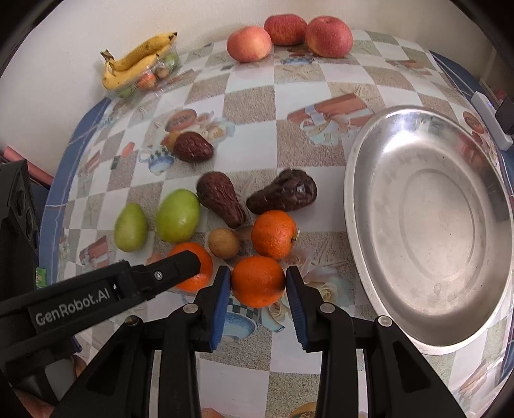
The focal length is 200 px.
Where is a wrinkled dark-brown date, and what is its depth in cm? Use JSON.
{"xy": [293, 190], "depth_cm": 13.4}
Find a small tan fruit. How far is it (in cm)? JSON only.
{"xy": [224, 243], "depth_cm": 14.8}
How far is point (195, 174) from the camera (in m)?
0.198
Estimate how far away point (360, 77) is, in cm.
17.7
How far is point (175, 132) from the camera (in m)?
0.198
